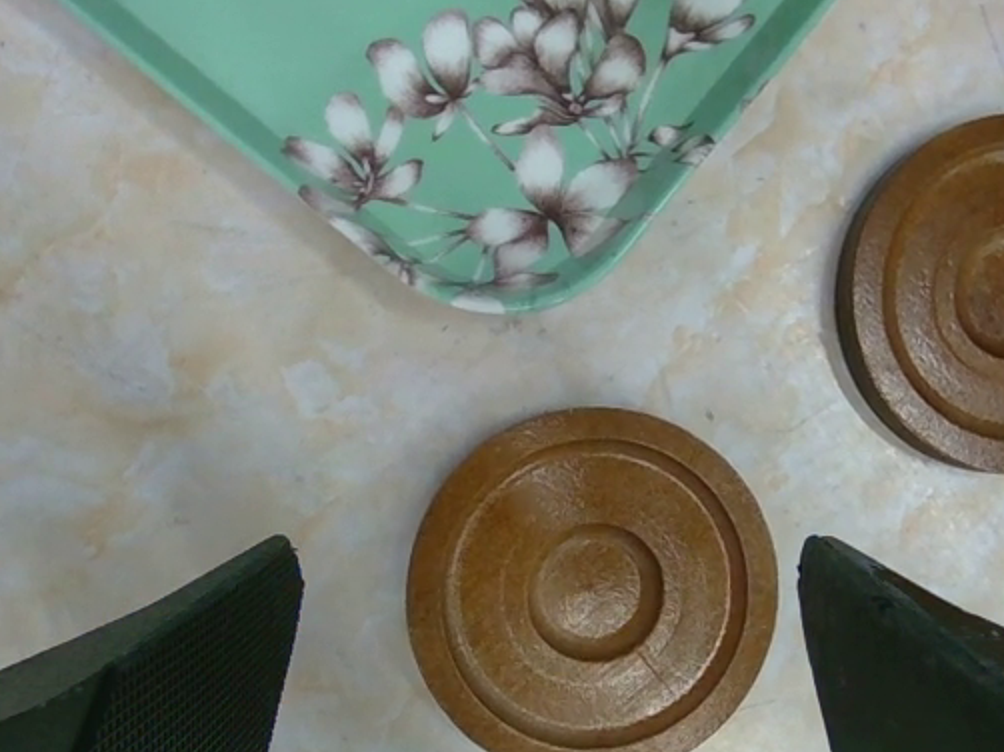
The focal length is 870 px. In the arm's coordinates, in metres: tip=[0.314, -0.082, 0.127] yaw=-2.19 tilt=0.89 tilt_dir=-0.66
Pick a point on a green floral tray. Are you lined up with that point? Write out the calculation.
Green floral tray: pixel (483, 109)
Going straight down, the gripper lands at: (527, 520)
Offset right in the image ~ -0.014 m
Offset up in the image ~ 0.119 m
Image right, in the arm's axes = (cos(yaw), sin(yaw)) = (cos(-2.19), sin(-2.19)) = (-0.580, -0.814)
Image up, in the arm's axes = (-sin(yaw), cos(yaw)) = (0.814, -0.580)
Move = offset right * image right + offset up * image up = -0.014 * (-0.580, -0.814) + 0.119 * (0.814, -0.580) = (0.105, -0.058) m
Target = tip + move = (0.314, -0.082) + (0.105, -0.058) = (0.419, -0.140) m
Length of the move = sqrt(0.105**2 + (-0.058)**2) = 0.120 m
Lined up (within 0.02 m)? 0.120 >= 0.02, so no
